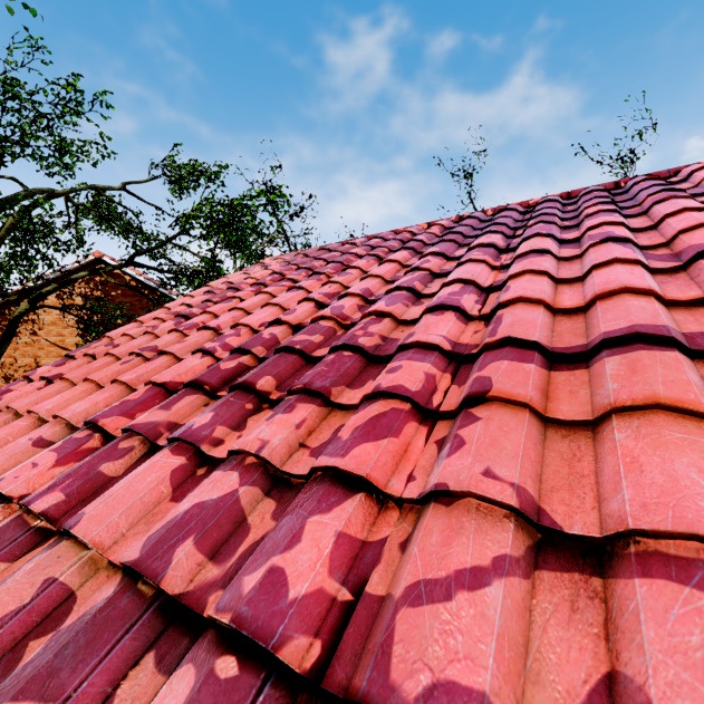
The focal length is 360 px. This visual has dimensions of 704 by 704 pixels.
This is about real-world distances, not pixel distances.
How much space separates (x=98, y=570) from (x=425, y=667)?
52.3 inches

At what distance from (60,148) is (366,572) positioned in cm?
1319

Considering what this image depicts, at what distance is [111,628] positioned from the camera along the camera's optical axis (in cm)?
107

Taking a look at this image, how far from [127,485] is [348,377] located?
120 cm

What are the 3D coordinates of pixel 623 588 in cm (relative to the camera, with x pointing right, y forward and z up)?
(62, 83, -54)

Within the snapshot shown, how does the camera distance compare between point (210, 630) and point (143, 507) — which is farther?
point (143, 507)

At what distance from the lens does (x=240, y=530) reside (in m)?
1.35

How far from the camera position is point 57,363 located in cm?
443

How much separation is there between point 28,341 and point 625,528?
22.5 metres

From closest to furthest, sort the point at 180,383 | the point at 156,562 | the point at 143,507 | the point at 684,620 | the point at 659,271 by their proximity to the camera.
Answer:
the point at 684,620 < the point at 156,562 < the point at 143,507 < the point at 659,271 < the point at 180,383

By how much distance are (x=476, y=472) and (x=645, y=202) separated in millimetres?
3728

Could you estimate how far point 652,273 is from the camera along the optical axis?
220 cm

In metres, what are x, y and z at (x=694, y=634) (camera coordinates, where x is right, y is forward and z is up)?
(0.66, 0.69, -0.54)

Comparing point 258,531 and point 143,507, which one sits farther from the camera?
point 143,507

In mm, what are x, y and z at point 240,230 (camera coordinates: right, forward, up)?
(-3512, 11183, 3820)

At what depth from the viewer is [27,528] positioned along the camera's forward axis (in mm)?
1649

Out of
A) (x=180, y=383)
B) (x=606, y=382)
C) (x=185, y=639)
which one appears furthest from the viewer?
(x=180, y=383)

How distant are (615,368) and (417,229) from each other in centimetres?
486

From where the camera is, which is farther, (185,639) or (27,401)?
(27,401)

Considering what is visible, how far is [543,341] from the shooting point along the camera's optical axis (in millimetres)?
1776

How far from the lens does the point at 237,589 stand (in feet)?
3.39

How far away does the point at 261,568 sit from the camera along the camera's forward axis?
1066 millimetres

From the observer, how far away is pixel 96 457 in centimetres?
197
